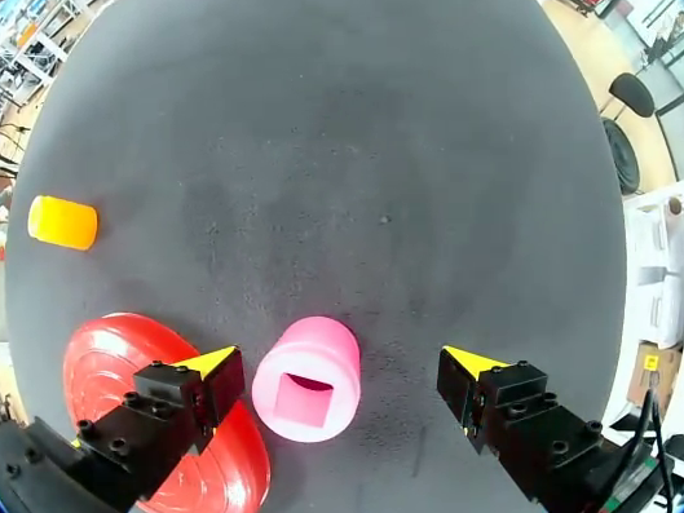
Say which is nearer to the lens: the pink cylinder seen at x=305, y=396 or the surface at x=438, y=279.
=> Should be the pink cylinder seen at x=305, y=396.
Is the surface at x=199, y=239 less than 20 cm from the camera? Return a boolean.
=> true
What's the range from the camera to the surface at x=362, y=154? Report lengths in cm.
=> Depth: 13.5 cm.
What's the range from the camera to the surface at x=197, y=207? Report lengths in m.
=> About 0.135 m.
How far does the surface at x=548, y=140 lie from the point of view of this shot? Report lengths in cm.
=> 13.3 cm or so.
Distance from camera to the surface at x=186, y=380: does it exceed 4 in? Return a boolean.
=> false
